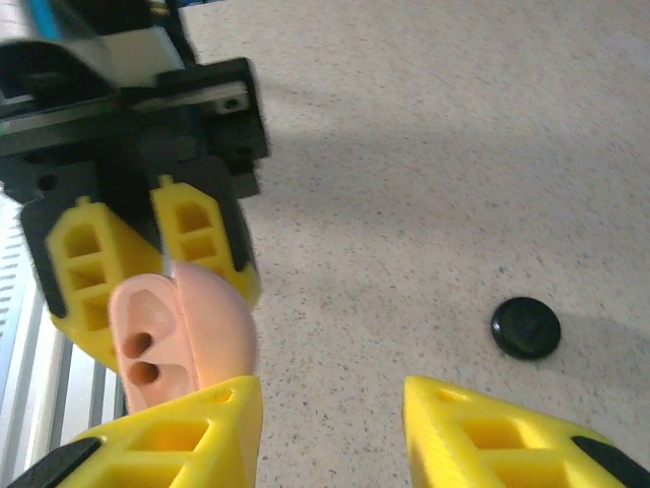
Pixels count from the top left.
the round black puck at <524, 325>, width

1.9 in

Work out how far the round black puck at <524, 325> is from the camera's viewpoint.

11.4 in

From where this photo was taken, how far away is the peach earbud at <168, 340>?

4.5 in

